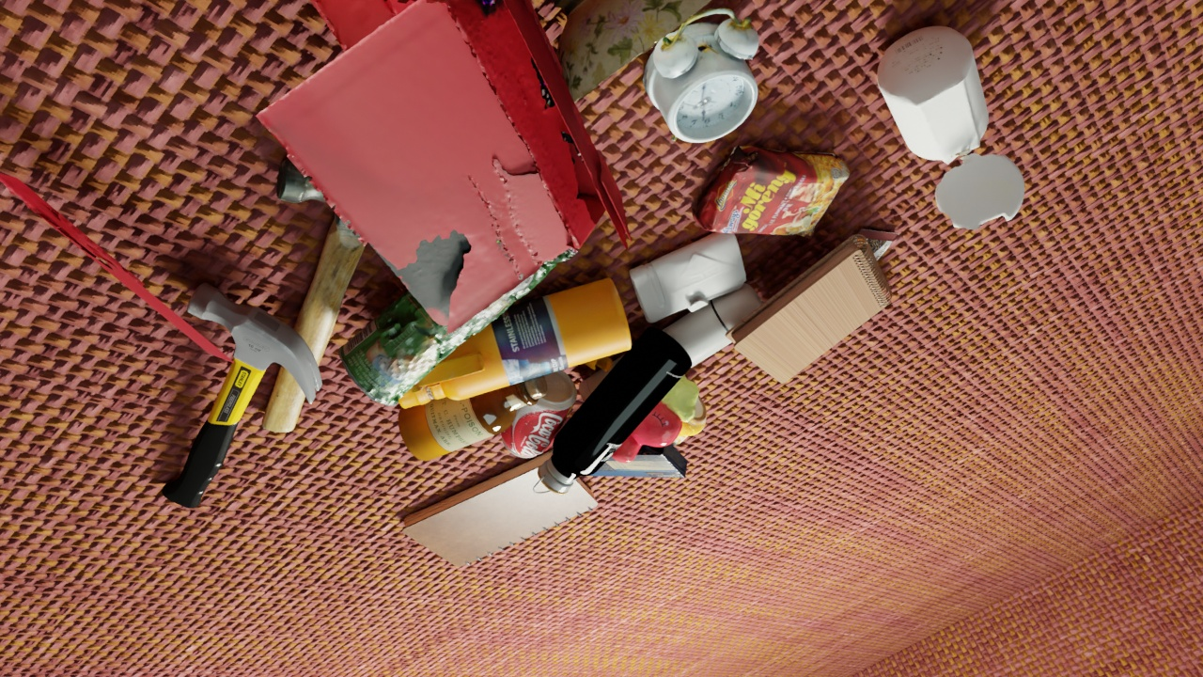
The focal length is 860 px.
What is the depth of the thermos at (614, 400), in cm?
93.3
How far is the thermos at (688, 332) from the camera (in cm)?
95.7
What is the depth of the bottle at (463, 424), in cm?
90.3
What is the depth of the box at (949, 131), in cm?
74.4
